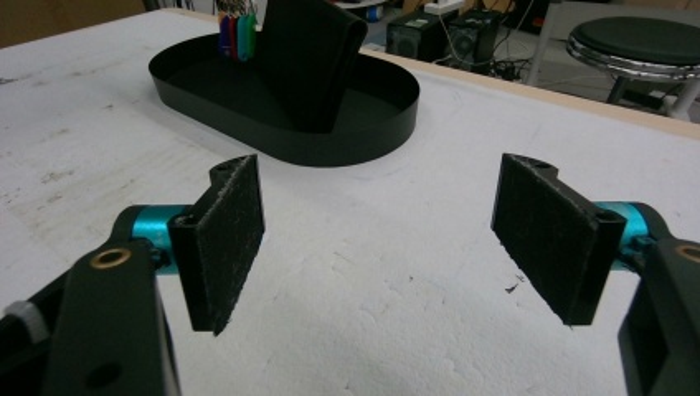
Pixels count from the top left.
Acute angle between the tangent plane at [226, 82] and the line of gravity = 89°
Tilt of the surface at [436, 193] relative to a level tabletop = 0°
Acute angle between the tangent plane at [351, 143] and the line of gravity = 0°
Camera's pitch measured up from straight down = 49°
